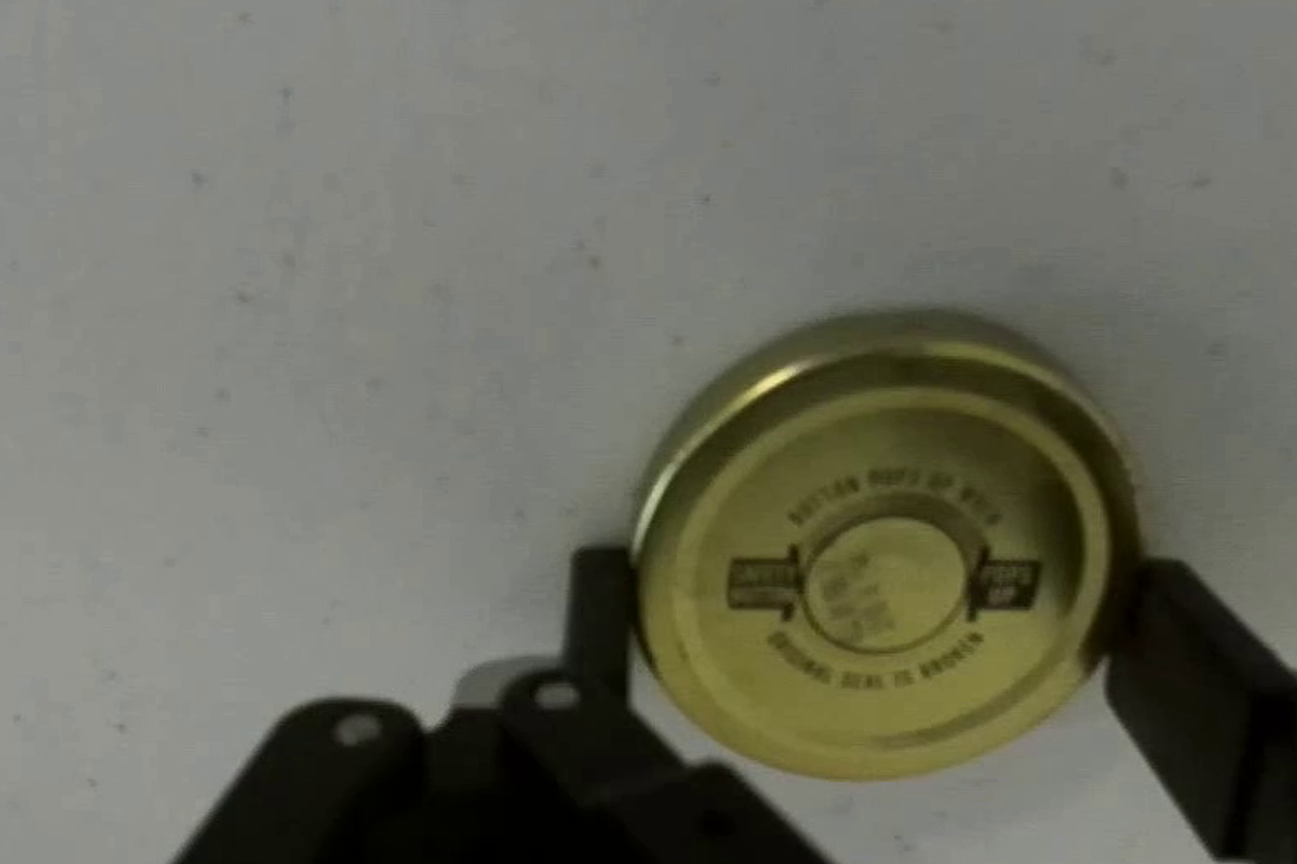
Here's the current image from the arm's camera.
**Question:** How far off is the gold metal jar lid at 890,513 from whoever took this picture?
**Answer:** 15.4cm

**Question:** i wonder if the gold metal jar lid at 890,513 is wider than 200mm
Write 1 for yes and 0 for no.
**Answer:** 0

